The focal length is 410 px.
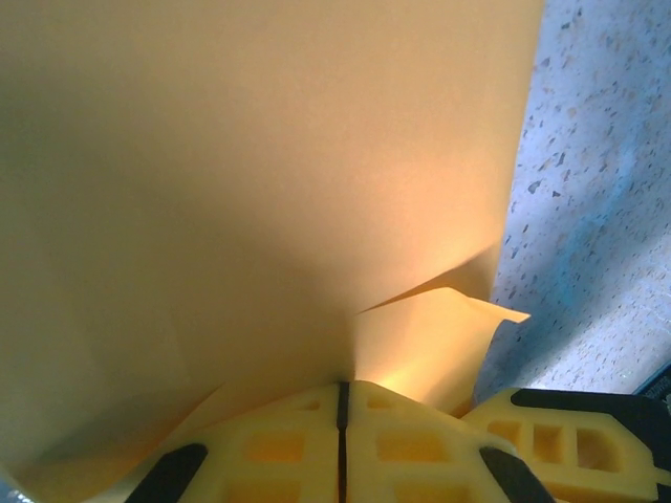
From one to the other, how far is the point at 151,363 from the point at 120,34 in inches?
1.74

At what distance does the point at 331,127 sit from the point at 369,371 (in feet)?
0.188

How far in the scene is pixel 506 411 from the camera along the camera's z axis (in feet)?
0.402

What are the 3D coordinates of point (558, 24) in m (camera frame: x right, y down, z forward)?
(0.042, -0.042, 0.076)

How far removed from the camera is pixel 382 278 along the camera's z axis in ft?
0.266

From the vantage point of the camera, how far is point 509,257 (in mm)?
107

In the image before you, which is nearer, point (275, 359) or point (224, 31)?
point (224, 31)

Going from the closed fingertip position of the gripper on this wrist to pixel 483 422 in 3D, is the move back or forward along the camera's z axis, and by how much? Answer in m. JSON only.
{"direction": "forward", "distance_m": 0.030}

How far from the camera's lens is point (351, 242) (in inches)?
2.85

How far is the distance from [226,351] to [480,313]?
7.1cm

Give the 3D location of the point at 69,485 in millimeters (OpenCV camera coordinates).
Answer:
(-41, 37, 63)

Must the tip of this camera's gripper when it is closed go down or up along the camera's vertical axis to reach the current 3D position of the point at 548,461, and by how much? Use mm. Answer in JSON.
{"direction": "down", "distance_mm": 24}

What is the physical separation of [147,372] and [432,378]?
75 mm

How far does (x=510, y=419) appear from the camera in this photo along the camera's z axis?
0.120 metres

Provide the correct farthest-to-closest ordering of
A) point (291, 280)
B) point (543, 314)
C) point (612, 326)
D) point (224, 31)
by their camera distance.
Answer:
1. point (612, 326)
2. point (543, 314)
3. point (291, 280)
4. point (224, 31)

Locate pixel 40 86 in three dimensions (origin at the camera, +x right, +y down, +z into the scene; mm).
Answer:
(-29, -16, 40)

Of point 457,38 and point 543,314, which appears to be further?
point 543,314

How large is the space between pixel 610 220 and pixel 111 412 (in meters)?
0.147

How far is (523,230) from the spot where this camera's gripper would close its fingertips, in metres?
0.062

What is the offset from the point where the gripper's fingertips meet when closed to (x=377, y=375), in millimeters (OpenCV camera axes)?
(9, -5, 3)

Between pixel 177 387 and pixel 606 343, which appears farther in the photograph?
pixel 606 343

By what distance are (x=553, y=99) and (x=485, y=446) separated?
0.070 meters

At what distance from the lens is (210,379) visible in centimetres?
6.9

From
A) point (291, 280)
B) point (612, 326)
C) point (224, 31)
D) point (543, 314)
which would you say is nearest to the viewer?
point (224, 31)

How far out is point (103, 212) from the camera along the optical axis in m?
0.048

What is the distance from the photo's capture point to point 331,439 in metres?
0.065

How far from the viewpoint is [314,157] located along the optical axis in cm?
6.0
